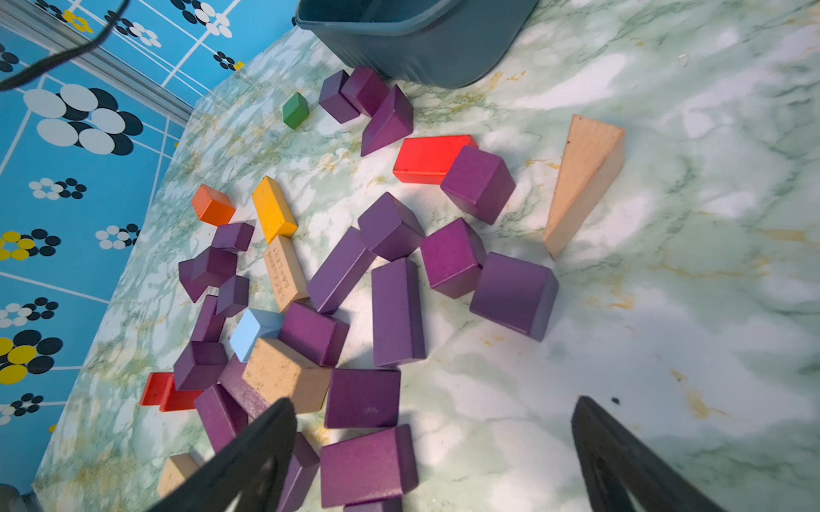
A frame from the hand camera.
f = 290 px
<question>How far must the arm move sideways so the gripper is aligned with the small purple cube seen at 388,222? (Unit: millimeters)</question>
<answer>Left: 25mm.</answer>
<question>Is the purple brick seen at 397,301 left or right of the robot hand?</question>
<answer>Left.</answer>
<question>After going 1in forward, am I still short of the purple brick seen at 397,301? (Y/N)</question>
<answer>Y.</answer>
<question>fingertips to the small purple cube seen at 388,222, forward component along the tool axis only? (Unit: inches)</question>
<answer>Approximately 4.3in.</answer>
